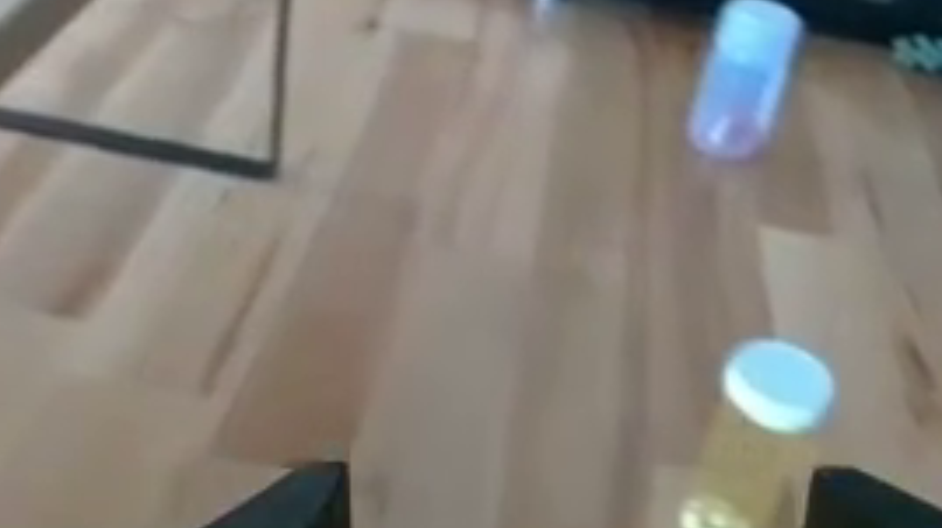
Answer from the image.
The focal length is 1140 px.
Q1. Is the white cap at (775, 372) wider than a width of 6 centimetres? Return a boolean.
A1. false

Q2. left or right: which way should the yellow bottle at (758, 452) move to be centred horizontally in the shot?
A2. left

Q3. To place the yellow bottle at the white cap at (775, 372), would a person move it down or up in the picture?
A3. up

